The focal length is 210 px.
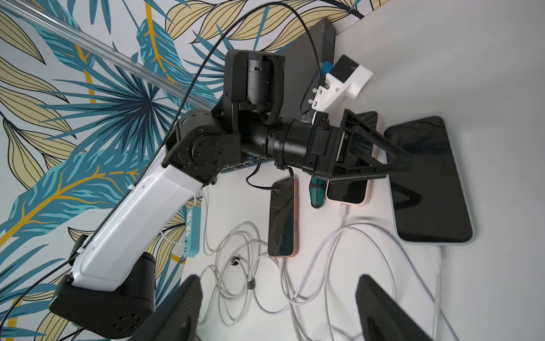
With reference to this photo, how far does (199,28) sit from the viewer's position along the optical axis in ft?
1.888

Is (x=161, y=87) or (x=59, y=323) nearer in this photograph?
(x=59, y=323)

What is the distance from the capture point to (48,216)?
0.600 metres

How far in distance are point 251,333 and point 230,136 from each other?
0.384 metres

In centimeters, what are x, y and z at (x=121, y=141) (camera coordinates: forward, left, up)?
(72.7, 51.3, 9.1)

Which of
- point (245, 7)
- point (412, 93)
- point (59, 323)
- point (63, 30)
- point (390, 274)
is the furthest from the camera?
point (63, 30)

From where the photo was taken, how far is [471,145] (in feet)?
0.790

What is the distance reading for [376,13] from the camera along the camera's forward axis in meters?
0.413

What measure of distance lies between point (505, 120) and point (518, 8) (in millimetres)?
139

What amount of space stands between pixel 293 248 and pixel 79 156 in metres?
0.704

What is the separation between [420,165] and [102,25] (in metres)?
0.889

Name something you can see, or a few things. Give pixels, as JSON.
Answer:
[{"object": "white charging cable", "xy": [437, 273]}]

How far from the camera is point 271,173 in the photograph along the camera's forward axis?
1.722 ft

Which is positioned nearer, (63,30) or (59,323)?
(59,323)

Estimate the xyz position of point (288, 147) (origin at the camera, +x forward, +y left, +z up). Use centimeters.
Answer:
(23.5, -1.8, 2.5)

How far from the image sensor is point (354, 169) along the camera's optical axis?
0.770 ft

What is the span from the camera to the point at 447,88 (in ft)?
0.906

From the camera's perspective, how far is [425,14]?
33.3 cm
